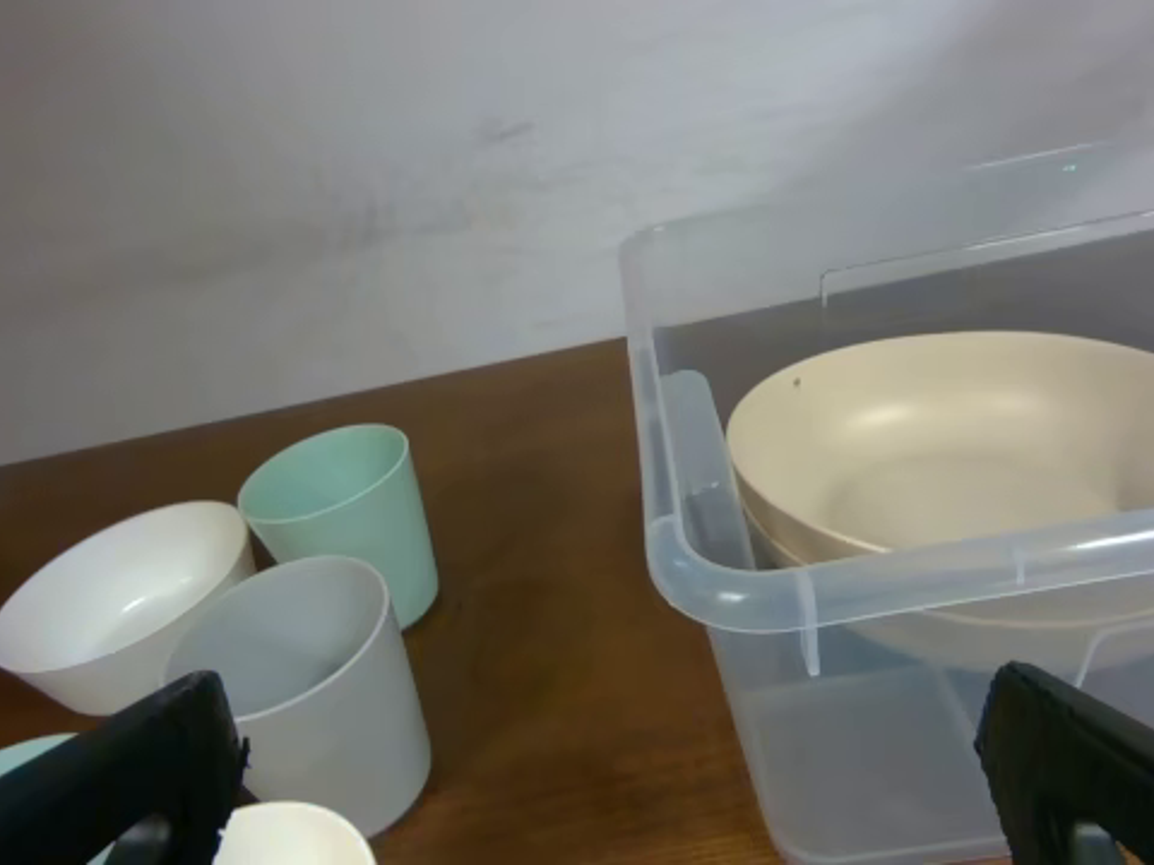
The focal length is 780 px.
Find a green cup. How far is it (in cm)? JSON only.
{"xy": [366, 515], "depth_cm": 32.8}
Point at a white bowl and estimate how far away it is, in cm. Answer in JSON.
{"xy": [90, 625], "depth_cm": 39.7}
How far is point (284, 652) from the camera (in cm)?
28.9
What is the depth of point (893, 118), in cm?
56.2
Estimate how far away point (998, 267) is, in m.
0.39
